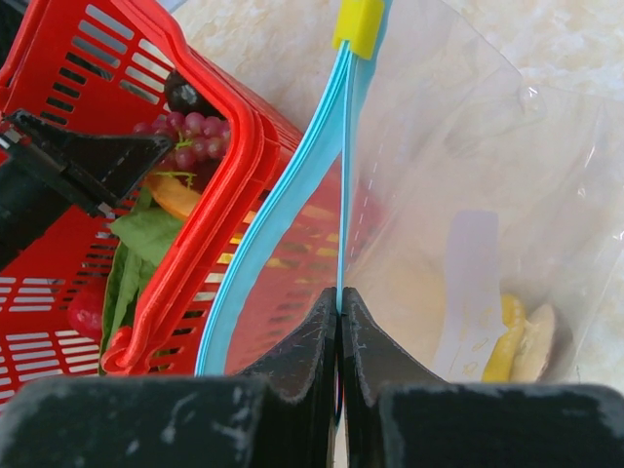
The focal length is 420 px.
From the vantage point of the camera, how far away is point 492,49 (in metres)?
0.37

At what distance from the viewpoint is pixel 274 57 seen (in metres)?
0.54

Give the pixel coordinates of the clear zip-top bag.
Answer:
(485, 195)

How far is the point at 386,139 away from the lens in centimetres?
39.1

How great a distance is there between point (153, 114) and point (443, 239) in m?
0.34

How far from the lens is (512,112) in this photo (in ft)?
1.16

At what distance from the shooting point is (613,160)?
11.93 inches

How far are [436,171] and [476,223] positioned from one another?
2.41 inches

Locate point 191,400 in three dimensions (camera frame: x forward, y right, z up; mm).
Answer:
(33, -9, -13)

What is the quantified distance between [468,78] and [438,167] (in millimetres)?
87

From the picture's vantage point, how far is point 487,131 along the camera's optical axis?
14.26 inches

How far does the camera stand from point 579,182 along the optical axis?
1.036 feet

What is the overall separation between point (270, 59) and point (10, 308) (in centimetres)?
43.7

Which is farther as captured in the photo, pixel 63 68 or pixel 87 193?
pixel 63 68

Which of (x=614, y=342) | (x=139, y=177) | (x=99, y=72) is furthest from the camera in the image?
(x=99, y=72)

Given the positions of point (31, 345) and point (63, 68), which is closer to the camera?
point (63, 68)

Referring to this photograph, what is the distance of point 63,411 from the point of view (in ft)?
0.11

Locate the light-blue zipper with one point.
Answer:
(276,210)

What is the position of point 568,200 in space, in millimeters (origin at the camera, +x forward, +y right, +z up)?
(319, 207, 27)
